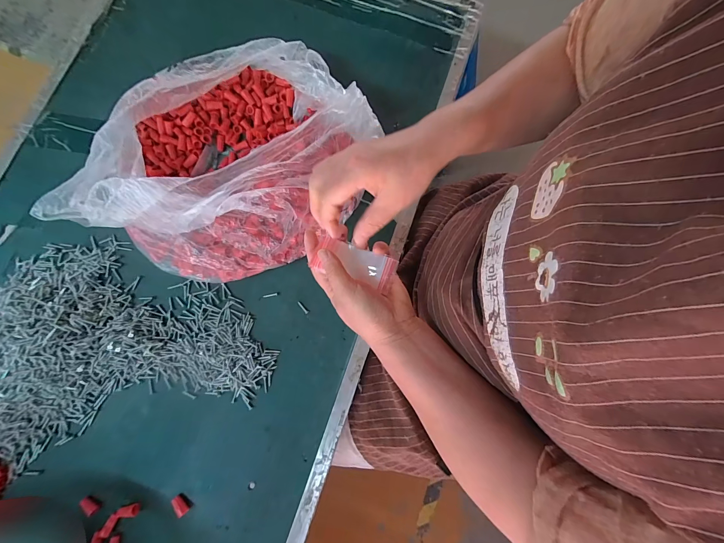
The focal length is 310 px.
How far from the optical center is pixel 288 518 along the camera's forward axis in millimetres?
371

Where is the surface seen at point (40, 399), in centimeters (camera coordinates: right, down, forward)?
(-40.1, 16.0, 38.0)

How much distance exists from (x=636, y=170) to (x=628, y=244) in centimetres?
3.9

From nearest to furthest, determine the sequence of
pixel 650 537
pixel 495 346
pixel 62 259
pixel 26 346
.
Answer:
pixel 650 537 < pixel 495 346 < pixel 26 346 < pixel 62 259

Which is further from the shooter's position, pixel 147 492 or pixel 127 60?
pixel 127 60

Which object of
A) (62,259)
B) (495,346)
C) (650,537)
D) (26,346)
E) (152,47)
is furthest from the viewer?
(152,47)

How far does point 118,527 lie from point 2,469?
6.30 inches

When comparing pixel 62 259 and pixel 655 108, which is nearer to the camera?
pixel 655 108

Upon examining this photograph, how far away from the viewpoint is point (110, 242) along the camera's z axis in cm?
43.3

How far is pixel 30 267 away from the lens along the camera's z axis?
1.378 ft

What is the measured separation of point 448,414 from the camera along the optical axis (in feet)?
0.92

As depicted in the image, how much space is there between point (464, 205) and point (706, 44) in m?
0.28

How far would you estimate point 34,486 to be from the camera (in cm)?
37.3

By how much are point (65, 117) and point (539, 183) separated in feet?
2.15

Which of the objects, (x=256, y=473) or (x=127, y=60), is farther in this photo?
(x=127, y=60)

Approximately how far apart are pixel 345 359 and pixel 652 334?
1.084 ft

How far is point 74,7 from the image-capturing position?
4.704 ft

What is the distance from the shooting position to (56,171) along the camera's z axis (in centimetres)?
45.6

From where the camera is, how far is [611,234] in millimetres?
163

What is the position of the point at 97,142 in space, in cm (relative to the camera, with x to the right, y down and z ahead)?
(-31.6, -15.4, 36.5)

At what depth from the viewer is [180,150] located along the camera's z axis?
0.44m

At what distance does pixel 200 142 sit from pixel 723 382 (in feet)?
1.80

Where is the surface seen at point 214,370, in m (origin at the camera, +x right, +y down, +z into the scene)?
(-0.191, 0.128, 0.394)
